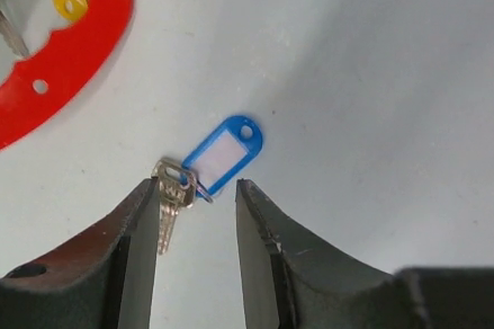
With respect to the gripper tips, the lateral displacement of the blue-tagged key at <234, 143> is 17 millimeters to the right.
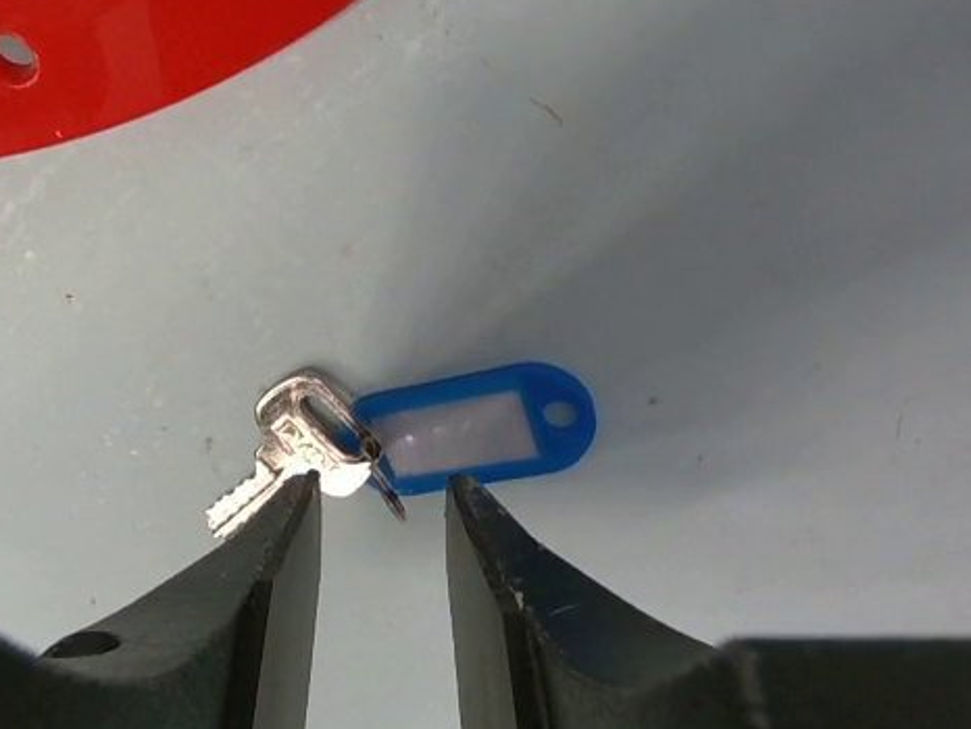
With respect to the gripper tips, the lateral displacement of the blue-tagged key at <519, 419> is 25 millimeters to the right.
